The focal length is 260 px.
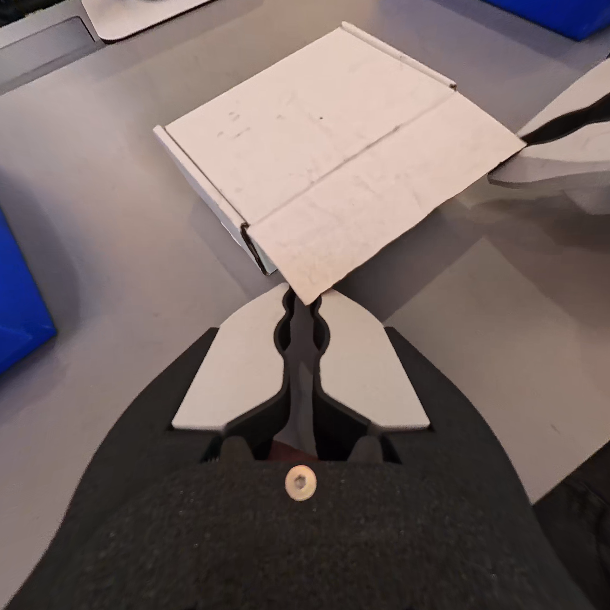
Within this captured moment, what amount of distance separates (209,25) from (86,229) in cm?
30.0

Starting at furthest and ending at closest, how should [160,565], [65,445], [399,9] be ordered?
[399,9] > [65,445] > [160,565]

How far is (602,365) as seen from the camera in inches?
5.44

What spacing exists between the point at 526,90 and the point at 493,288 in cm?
19.4

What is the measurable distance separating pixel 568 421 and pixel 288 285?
0.521 ft

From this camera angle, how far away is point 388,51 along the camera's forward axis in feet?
0.537

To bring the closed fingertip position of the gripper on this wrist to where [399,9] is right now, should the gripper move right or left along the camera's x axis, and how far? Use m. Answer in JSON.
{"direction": "right", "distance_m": 0.105}

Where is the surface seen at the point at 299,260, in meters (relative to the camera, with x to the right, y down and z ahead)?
(-0.003, -0.021, 0.120)

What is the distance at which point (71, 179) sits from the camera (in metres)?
0.238

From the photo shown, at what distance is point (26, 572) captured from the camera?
13.2 cm

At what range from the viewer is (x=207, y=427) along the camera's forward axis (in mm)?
62

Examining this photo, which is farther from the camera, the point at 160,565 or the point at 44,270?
the point at 44,270

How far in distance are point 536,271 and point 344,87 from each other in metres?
0.165

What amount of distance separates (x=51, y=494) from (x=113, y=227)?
0.184 metres

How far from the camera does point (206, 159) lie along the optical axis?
0.148 m

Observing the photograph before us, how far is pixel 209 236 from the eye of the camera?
19.8cm

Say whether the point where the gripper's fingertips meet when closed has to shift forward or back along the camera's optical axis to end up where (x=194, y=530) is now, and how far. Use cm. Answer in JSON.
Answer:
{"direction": "back", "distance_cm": 10.0}

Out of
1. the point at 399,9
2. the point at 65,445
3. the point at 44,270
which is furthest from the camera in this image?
the point at 399,9

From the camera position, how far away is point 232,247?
7.55 inches

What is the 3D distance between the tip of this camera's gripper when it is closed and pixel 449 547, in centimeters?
11.5

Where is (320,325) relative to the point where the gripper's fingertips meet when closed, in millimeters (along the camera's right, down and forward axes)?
(7, 18, -45)

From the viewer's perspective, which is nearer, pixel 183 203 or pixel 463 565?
pixel 463 565

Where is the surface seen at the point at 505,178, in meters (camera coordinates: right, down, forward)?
(0.116, -0.073, 0.149)

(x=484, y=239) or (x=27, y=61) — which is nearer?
(x=484, y=239)

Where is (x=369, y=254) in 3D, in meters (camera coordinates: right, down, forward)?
(0.030, -0.024, 0.118)

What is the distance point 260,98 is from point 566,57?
28.1 centimetres

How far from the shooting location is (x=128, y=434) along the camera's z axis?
0.061 m
